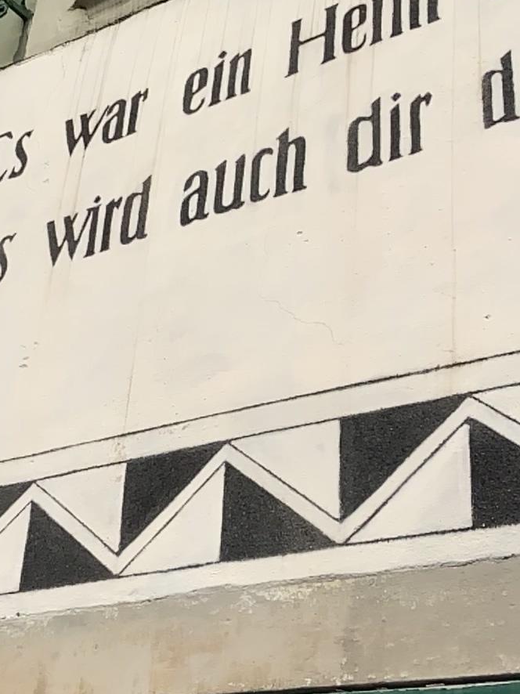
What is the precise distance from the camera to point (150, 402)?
2.11 meters

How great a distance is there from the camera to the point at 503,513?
66.1 inches

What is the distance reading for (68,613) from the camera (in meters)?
2.00

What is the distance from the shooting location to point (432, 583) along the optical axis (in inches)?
66.7

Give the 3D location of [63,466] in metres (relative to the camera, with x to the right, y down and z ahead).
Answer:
(-0.34, 0.21, 2.15)

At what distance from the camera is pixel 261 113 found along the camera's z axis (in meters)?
2.28

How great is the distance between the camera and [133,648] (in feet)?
6.26

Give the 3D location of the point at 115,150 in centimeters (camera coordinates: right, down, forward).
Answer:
(-29, -39, 247)

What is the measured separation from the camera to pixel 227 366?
2.05 m

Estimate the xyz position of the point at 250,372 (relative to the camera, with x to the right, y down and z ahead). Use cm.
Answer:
(-2, 4, 202)

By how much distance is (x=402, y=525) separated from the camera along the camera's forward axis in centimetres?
175

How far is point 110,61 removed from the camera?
262 centimetres
